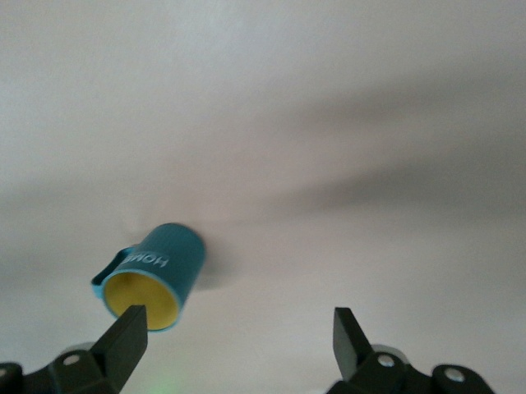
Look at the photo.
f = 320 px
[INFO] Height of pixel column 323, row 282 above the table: 0.0 cm
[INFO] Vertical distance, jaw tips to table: 19.4 cm
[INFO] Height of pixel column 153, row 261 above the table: 8.3 cm
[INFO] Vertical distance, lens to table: 31.6 cm
